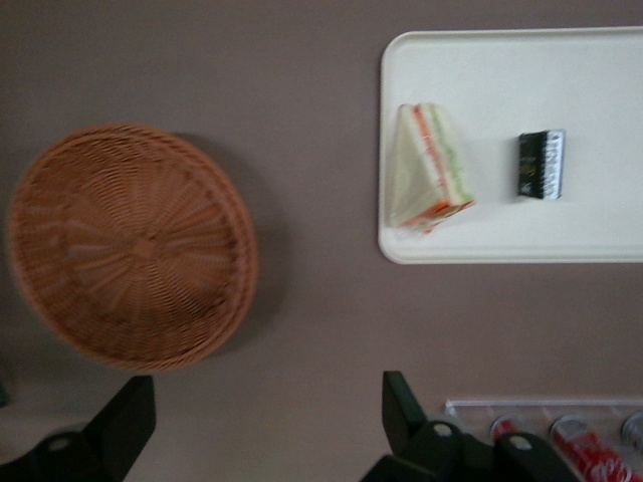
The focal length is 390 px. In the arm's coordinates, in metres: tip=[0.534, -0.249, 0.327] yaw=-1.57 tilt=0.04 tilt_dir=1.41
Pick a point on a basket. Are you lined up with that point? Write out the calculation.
Basket: pixel (133, 245)
Spot straight below the gripper: (323, 245)
Offset right in the picture: about -0.239 m
Offset up in the picture: about 0.003 m
Picture right, in the arm's axes = (cos(yaw), sin(yaw)) = (cos(-1.57), sin(-1.57)) = (0.001, -1.000)
Picture up, in the arm's axes = (-sin(yaw), cos(yaw)) = (1.000, 0.001)
Move = offset right * picture right + offset up * picture up = -0.239 * (0.001, -1.000) + 0.003 * (1.000, 0.001) = (0.003, 0.239) m
Goal = tip + move = (0.534, -0.249) + (0.003, 0.239) = (0.537, -0.010) m
Distance to move = sqrt(0.003^2 + 0.239^2) = 0.239 m
Lined up (within 0.02 m)? 0.239 >= 0.02, so no
